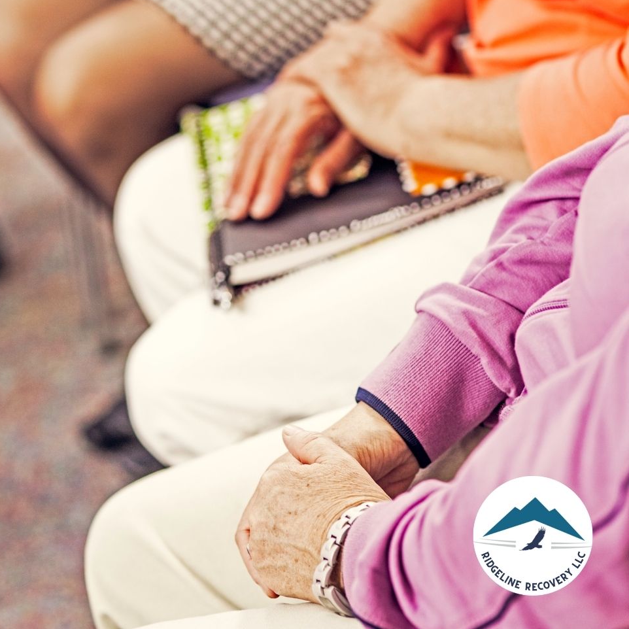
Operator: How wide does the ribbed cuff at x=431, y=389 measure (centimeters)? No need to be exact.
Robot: Around 9 cm, I'd say.
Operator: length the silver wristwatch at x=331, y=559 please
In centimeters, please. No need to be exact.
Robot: Roughly 6 cm at its longest.
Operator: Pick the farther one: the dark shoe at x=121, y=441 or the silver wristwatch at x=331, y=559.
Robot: The dark shoe sits farther back.
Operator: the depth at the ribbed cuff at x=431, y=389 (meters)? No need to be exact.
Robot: Somewhere near 0.89 m.
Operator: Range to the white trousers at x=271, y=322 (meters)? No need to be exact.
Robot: The white trousers at x=271, y=322 sits about 1.06 m away.
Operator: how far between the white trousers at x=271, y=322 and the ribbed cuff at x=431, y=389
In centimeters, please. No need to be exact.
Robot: 21 cm or so.
